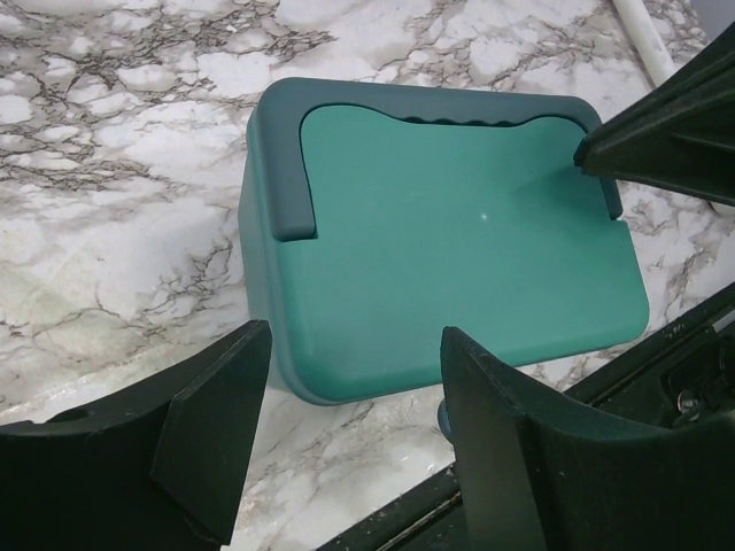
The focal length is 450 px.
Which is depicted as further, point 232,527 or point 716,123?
point 716,123

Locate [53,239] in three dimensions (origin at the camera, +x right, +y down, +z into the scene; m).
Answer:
(-0.210, -0.028, 0.294)

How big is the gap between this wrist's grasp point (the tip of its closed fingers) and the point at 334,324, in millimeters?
40

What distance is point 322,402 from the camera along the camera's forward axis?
0.626 feet

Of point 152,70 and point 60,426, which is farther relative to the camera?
point 152,70

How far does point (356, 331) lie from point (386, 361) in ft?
0.060

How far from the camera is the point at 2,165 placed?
0.293m

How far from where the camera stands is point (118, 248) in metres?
0.307

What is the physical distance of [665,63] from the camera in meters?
0.529

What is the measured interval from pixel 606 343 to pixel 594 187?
0.294 feet

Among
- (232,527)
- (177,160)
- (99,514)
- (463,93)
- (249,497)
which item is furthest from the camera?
(177,160)

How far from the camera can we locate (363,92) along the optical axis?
0.218 meters

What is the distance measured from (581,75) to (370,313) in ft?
1.544

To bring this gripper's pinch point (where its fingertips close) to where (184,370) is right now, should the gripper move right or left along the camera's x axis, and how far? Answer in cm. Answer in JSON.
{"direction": "left", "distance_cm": 3.5}

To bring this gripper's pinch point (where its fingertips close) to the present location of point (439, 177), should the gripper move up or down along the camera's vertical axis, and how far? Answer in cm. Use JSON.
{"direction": "up", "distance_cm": 7.0}

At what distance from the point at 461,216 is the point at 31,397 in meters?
0.277

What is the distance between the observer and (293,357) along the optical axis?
0.595 ft

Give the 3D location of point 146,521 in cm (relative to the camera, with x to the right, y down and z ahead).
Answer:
(-3.5, 3.8, 7.0)

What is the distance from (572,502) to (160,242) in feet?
1.045

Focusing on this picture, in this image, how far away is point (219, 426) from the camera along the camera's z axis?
9.9cm

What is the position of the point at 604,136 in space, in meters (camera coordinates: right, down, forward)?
(0.105, -0.065, 0.200)

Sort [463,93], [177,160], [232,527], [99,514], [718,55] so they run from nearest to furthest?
[99,514]
[232,527]
[718,55]
[463,93]
[177,160]

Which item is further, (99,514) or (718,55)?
(718,55)

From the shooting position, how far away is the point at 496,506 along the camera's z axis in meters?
0.080

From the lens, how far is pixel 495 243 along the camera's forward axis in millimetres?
226

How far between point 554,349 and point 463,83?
0.318m

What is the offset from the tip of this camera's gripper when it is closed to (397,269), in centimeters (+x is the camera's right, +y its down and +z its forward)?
(1.9, -2.4, 5.5)
